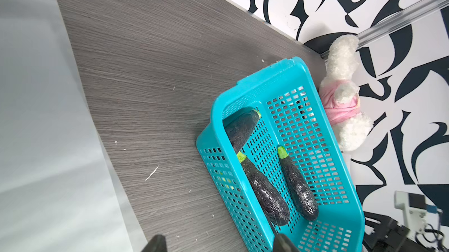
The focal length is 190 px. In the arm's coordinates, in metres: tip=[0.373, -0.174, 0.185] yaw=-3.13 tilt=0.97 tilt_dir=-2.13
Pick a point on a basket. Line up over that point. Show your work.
Basket: at (356, 224)
Going straight down, the gripper lands at: (130, 220)
Error right in the image ~ 0.403 m
Error up in the image ~ -0.024 m
Image right, in the arm's axes = (cos(yaw), sin(yaw)) = (cos(-3.13), sin(-3.13)) = (-1.000, -0.012)
Image up, in the arm's axes = (-sin(yaw), cos(yaw)) = (0.012, -1.000)
Move = error right * image right + error up * image up = 0.403 * (-1.000, -0.012) + (-0.024) * (0.012, -1.000) = (-0.403, 0.019) m
Goal = tip + move = (0.373, -0.174) + (-0.403, 0.019) = (-0.030, -0.155) m
Distance to move = sqrt((-0.403)**2 + 0.019**2) = 0.403 m
Lined up already (within 0.02 m)? 0.403 >= 0.02, so no
